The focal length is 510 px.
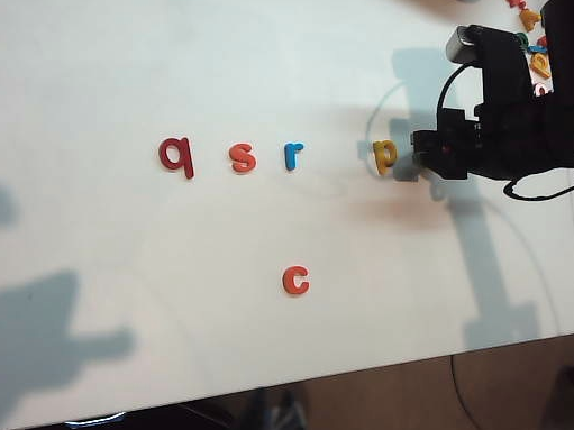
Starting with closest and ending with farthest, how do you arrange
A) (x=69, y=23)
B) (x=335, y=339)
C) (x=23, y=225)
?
(x=23, y=225)
(x=69, y=23)
(x=335, y=339)

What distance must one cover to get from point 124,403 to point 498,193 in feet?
1.372

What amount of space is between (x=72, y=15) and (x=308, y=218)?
0.239m

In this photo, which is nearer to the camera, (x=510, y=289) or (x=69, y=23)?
(x=69, y=23)

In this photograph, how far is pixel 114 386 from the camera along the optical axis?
1.203 ft

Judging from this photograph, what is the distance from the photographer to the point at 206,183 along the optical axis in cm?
41.1

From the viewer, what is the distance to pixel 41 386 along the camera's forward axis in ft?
1.146

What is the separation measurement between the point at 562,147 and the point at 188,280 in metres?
0.288

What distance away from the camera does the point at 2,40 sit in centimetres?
36.5

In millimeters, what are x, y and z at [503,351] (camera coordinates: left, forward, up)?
(-630, 1458, -399)

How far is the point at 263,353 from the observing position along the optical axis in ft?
1.355

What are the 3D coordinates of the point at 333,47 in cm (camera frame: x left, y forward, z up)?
(-4.4, 47.9, 15.9)

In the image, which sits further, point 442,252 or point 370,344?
point 442,252

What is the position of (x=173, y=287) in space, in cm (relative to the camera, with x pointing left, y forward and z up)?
(8.5, 39.1, -5.5)

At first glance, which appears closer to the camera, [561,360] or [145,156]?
[145,156]

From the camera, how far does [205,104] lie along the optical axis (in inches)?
16.49

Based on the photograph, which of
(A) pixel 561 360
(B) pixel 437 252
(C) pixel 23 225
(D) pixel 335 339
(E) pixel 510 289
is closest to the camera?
(C) pixel 23 225

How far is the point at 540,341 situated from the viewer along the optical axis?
4.991 ft

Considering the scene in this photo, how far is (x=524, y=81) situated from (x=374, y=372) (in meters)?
1.008

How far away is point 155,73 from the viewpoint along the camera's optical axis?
0.406 m

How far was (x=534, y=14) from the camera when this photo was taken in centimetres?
59.7

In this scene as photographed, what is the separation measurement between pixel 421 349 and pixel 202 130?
11.11 inches

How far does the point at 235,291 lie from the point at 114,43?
21.2cm
